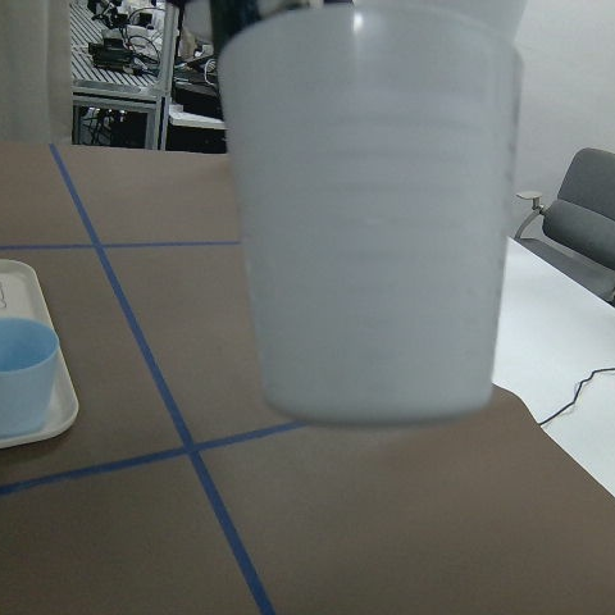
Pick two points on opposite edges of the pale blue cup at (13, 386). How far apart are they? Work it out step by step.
Physical span ≈ 10.0 cm
Edge pixels: (13, 318), (13, 436)
Span in the image = 436 − 318 = 118 px
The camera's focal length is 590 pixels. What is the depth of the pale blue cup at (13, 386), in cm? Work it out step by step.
Depth = focal length × physical span / span in the image = 590 × 10.0 / 118 = 50.0 cm
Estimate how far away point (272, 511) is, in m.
0.512
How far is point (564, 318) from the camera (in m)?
1.265
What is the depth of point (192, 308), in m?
0.748
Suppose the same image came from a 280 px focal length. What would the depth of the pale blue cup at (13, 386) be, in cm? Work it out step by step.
Depth = focal length × physical span / span in the image = 280 × 10.0 / 118 = 23.7 cm
